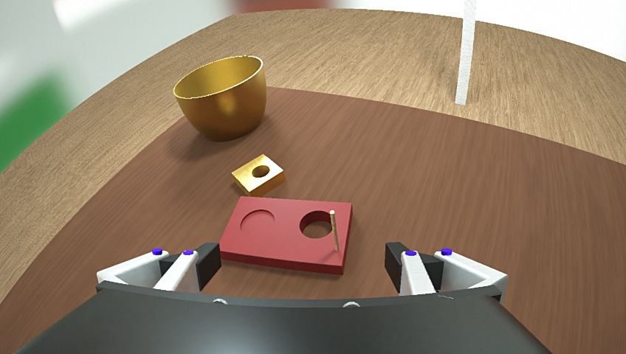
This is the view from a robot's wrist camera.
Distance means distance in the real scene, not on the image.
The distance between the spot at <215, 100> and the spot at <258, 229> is 9.8 inches.
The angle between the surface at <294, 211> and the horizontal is 0°.
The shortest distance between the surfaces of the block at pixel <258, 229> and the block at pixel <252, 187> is 0.4 inches.
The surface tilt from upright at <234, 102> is 3°.
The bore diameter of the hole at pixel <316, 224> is 1.8 inches.
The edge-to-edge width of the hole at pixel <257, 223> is 1.9 inches.
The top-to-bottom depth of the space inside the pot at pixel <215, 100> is 4.5 inches.
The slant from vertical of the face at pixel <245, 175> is 90°.
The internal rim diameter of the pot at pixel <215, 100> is 7.2 inches.
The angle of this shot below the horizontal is 43°.
